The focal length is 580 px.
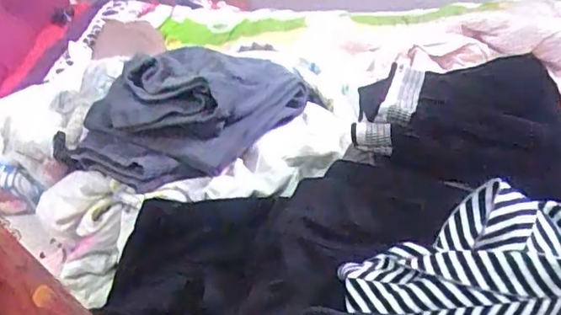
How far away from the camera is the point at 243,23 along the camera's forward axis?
166.5cm

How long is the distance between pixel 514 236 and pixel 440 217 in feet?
0.273

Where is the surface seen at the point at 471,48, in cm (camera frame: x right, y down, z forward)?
(36.3, -20.8, 110.7)

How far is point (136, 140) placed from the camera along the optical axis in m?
0.749

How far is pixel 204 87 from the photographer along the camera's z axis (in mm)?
719

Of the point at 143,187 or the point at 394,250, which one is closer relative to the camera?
the point at 394,250

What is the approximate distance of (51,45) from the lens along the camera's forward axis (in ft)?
4.916

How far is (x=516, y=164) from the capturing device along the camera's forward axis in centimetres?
63.3

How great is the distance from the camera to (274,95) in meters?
0.816

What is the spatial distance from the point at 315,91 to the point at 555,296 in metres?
0.546

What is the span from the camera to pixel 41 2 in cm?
157.6

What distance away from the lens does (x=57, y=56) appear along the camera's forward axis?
141.2cm

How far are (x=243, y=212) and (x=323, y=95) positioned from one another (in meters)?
0.371

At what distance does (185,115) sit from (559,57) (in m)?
0.736

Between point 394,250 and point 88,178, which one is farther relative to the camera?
point 88,178

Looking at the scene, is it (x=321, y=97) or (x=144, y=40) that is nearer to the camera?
(x=321, y=97)

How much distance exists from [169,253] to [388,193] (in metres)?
0.268

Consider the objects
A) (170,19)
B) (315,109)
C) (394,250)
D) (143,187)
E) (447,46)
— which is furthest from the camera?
(170,19)

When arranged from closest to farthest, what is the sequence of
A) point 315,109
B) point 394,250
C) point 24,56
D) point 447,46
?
point 394,250
point 315,109
point 447,46
point 24,56

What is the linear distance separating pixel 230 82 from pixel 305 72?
0.305m

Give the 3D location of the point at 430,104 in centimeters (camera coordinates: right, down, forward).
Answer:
(18.4, -6.6, 71.2)

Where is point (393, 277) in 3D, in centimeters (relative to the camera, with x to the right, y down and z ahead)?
(11.6, 12.3, 59.4)

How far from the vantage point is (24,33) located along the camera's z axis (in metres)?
1.489
